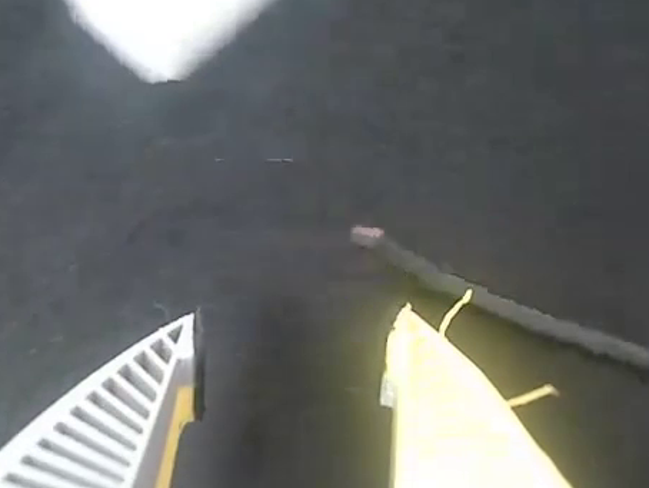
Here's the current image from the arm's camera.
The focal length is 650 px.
estimated depth of the point at (165,358) ... 11.6 cm.
viewer distance to the point at (115,143) ... 15.5 cm.
the point at (373,392) depth ... 14.7 cm.
distance from camera to the point at (412,192) ... 15.9 cm.
the point at (346,359) distance from viewpoint ... 14.8 cm.
